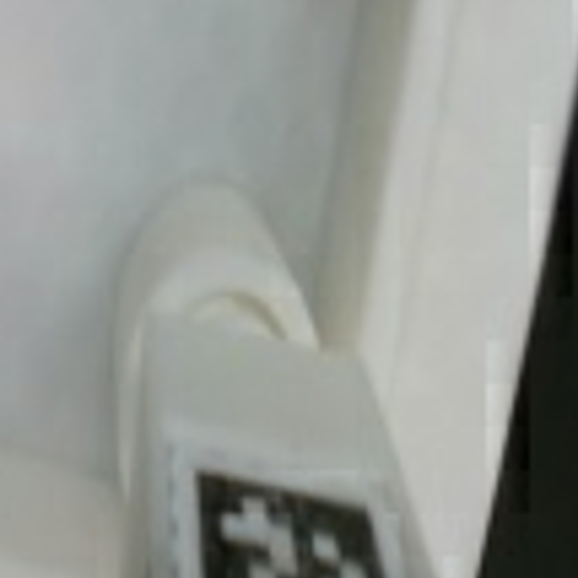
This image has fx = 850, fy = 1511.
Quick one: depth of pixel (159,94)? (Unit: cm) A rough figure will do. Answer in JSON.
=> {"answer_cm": 15}
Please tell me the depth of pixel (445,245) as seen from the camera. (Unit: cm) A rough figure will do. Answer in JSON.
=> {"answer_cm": 14}
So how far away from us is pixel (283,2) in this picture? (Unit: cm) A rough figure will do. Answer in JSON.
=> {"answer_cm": 15}
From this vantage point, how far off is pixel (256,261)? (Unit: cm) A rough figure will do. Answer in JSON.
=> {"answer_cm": 13}
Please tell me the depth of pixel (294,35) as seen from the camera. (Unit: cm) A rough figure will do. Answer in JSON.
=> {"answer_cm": 15}
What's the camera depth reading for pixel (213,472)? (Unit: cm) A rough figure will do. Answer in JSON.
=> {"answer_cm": 9}
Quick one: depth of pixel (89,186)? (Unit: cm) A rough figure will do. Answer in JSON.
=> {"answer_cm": 15}
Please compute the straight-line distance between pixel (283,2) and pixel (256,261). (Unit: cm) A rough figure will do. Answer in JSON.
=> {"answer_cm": 3}
